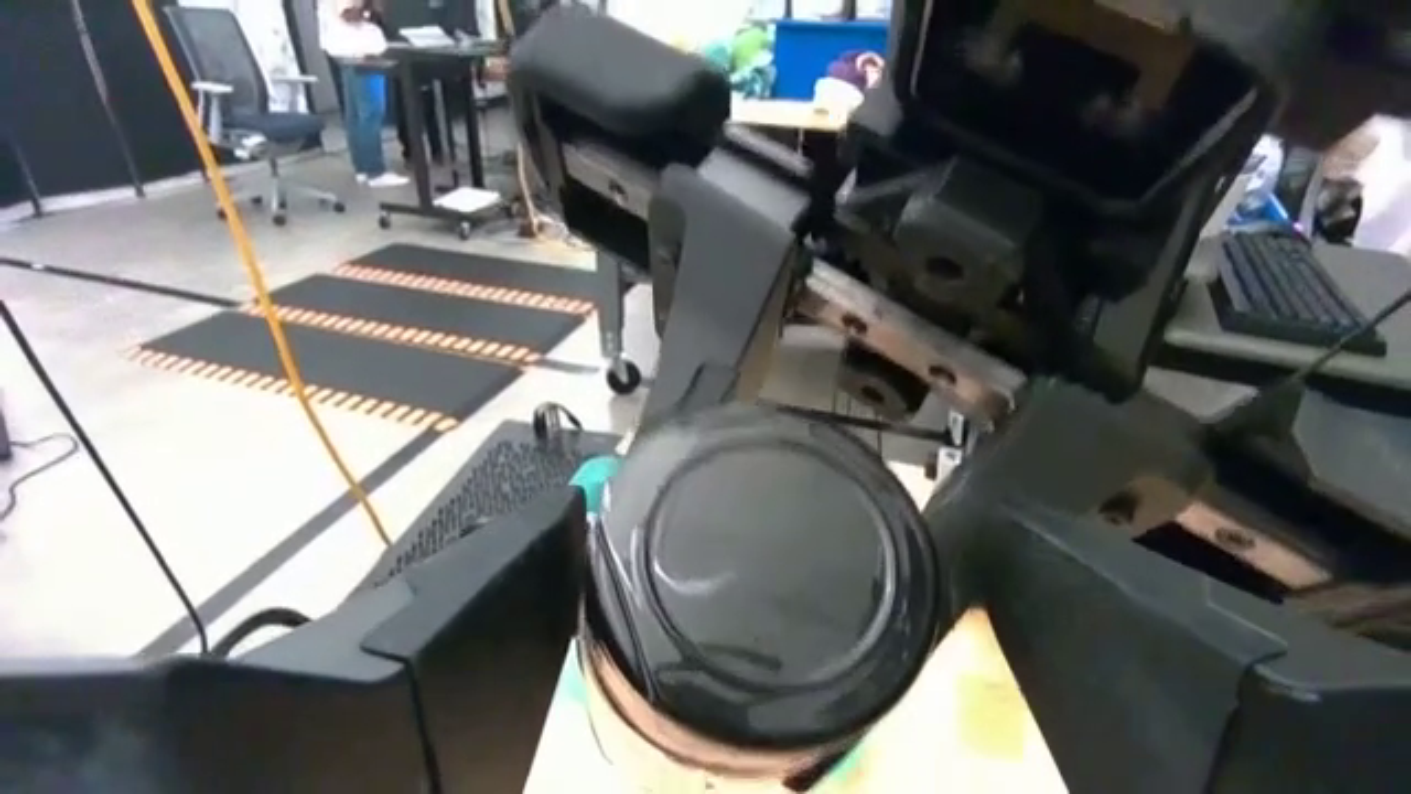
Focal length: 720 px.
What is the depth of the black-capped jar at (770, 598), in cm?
8.8
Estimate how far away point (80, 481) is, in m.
2.015
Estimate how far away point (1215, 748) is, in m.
0.062
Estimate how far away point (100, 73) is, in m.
4.265
